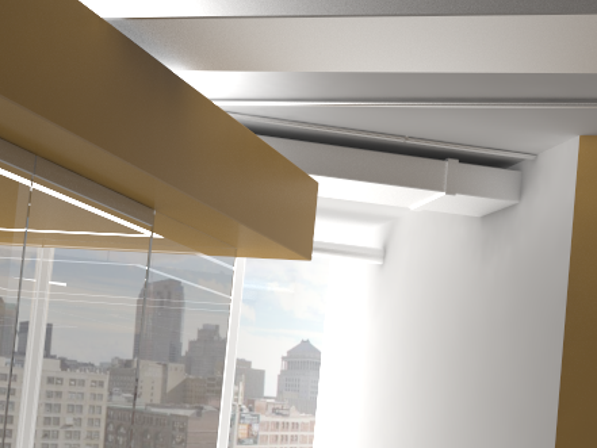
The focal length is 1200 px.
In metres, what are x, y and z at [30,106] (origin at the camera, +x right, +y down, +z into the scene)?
(-1.32, -0.58, 5.92)

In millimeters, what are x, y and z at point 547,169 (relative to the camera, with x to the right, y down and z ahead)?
(2212, -471, 10916)

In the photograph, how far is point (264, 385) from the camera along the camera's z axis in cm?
1764

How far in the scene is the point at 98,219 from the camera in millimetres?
7755

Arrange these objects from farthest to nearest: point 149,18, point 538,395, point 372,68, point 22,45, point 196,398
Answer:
point 538,395 → point 196,398 → point 372,68 → point 149,18 → point 22,45

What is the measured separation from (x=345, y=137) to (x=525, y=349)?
8.28 feet

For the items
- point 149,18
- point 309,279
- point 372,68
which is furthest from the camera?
point 309,279

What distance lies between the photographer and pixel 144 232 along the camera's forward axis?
8.44 metres

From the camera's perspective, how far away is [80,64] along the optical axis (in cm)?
641

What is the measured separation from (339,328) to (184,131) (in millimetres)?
9817

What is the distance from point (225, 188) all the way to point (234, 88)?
1560mm

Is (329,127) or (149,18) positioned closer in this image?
(149,18)

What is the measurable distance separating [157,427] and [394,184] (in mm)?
3611

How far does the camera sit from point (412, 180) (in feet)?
36.8

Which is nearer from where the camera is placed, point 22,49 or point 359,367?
point 22,49

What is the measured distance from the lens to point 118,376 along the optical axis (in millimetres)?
8107

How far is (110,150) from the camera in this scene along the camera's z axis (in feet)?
22.2

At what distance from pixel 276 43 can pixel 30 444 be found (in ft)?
9.05

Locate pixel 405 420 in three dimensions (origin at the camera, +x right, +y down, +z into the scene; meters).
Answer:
(1.24, 2.27, 13.82)

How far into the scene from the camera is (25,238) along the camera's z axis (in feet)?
22.6

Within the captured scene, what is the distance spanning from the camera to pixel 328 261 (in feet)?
59.4

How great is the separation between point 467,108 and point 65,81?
4407 millimetres

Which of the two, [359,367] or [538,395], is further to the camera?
[359,367]
